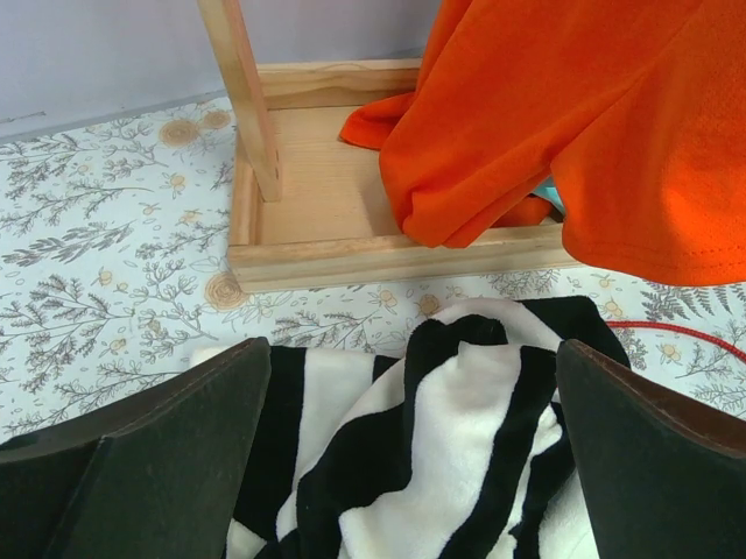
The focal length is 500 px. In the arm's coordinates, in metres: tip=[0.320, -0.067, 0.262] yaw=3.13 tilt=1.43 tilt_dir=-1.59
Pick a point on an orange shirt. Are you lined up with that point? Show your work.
Orange shirt: at (708, 115)
Where the gripper would land if it went straight down: (401, 473)
Error right in the picture ~ 0.100 m
Error up in the picture ~ 0.078 m
Picture right, in the arm's axes = (cos(yaw), sin(yaw)) = (cos(3.13), sin(3.13)) = (-1.000, 0.012)
Picture up, in the arm's axes = (-sin(yaw), cos(yaw)) = (-0.012, -1.000)
Move = error right * picture right + error up * picture up = 0.100 * (-1.000, 0.012) + 0.078 * (-0.012, -1.000) = (-0.101, -0.077) m
New position = tip + move = (0.320, -0.067) + (-0.101, -0.077) = (0.219, -0.144) m
Distance to move = sqrt((-0.101)**2 + (-0.077)**2) = 0.127 m
Lined up (within 0.02 m)? 0.127 >= 0.02, so no
